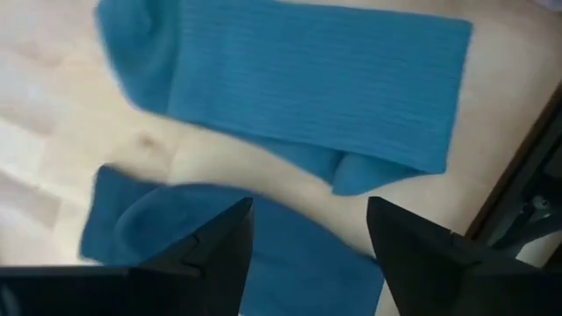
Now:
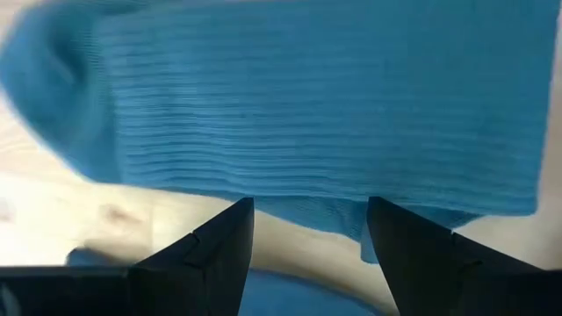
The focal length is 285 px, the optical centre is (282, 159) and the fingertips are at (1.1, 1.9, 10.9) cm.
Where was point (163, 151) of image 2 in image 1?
[204, 94]
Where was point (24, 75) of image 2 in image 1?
[116, 15]
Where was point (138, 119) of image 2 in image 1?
[191, 67]
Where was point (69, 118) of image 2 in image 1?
[140, 54]
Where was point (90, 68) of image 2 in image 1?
[166, 22]
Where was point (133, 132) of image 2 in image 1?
[186, 77]
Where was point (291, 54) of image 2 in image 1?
[310, 42]
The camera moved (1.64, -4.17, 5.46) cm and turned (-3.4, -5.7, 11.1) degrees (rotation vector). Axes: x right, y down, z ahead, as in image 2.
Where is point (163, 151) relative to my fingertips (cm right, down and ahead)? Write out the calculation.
Match in image 1: (204, 94)
Lens distortion: small
Corrected for the turn = (204, 94) rotated by (3.4, 5.7, -11.1) degrees = (220, 91)
Disparity in y = 91 − 151 = -60 px
Pixels from centre = 91 − 159 = -68 px
Depth = (focal length × move down − pixels from centre × move ahead) / disparity = (285 × (-4.17) − (-68) × 5.46) / (-60) = (-1188.45 − (-371.28)) / (-60) = -817.17 / (-60) = 13.6 cm
Right of the camera = (x − centre x) × depth / focal length = (163 − 282) × 13.6 / 285 = -5.7 cm
Down from the camera = (y − centre y) × depth / focal length = (151 − 159) × 13.6 / 285 = -0.4 cm
From the fingertips = (right, down, depth) − fingertips = (-5.7, -0.4, 13.6) − (1.1, 1.9, 10.9) = (-6.8, -2.3, 2.7) cm
If I closed now, would that point be between the fingertips? no
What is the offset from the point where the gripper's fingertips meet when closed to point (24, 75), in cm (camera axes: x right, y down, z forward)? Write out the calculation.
Match in image 1: (116, 15)
Lens distortion: small
Corrected for the turn = (116, 15) rotated by (3.4, 5.7, -11.1) degrees = (123, 34)
Disparity in x = 123 − 24 = 99 px
Pixels from centre = 123 − 282 = -159 px
Depth = (focal length × move right − pixels from centre × move ahead) / disparity = (285 × 1.64 − (-159) × 5.46) / 99 = (467.4 − (-868.14)) / 99 = 1335.54 / 99 = 13.5 cm
Right of the camera ≈ -12.4 cm
Down from the camera ≈ -4.0 cm
From the fingertips = (right, down, depth) − fingertips = (-12.4, -4.0, 13.5) − (1.1, 1.9, 10.9) = (-13.5, -5.9, 2.6) cm
If I closed now, would that point be between the fingertips? no
